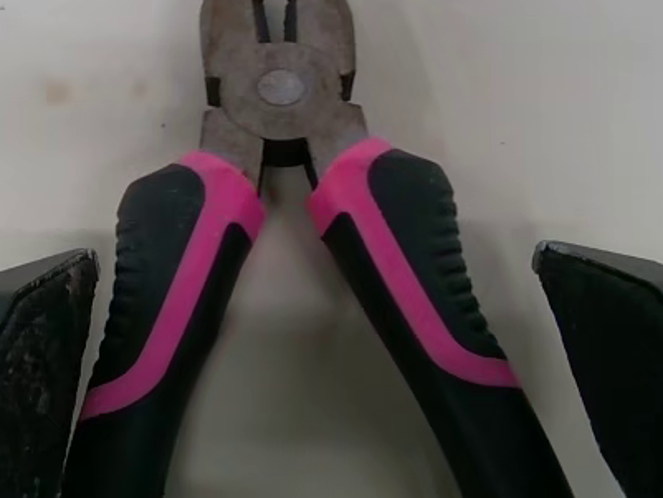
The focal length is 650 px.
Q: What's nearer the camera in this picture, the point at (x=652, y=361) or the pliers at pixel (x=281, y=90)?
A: point at (x=652, y=361)
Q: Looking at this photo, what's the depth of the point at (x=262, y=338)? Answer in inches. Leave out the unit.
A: 4.4
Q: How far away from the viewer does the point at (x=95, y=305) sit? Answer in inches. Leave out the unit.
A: 4.2
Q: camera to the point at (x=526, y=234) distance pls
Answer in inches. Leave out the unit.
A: 4.7
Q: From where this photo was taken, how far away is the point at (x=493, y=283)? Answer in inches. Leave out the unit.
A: 4.5
